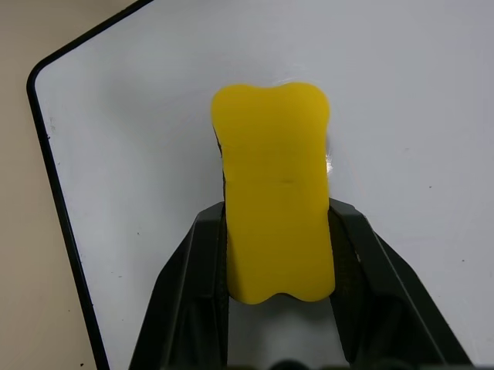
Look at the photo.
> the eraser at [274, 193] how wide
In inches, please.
1.1 in.
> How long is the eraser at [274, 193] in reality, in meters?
0.059 m.
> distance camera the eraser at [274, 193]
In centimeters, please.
8.5 cm.
